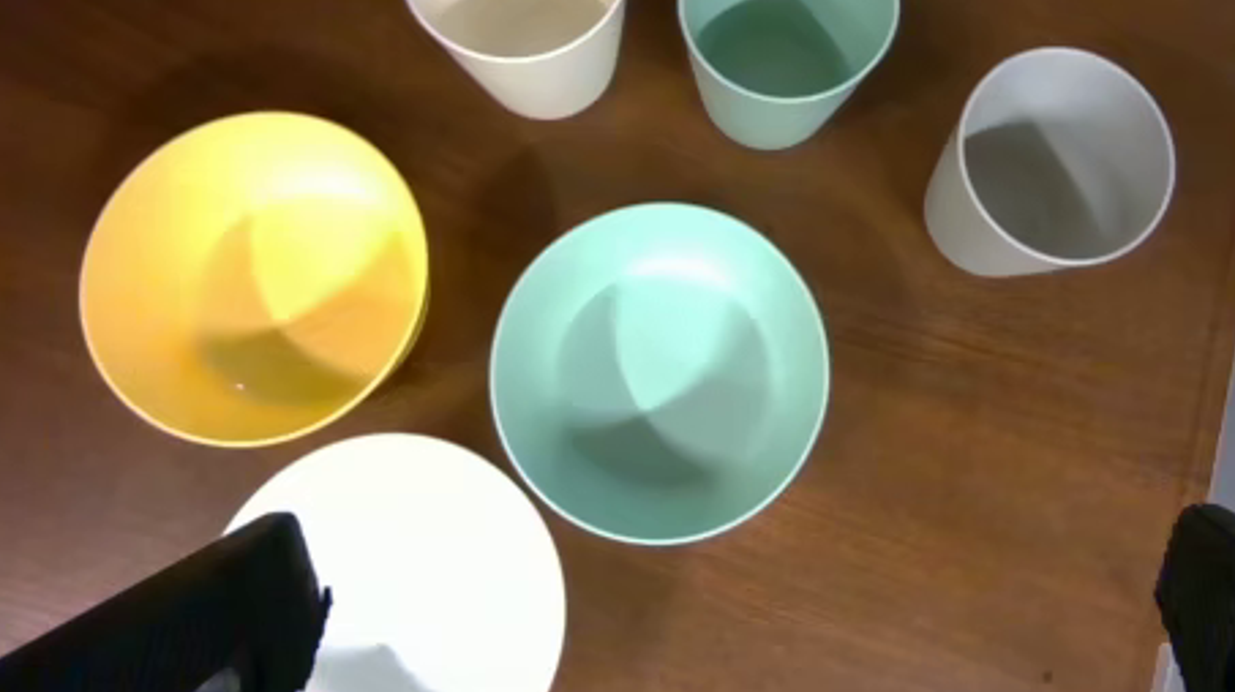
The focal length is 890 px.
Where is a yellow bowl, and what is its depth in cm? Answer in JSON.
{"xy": [252, 271], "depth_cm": 35.6}
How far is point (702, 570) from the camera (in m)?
0.345
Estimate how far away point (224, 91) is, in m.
0.378
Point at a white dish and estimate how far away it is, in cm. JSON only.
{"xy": [434, 557], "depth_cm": 33.2}
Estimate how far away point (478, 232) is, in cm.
37.0
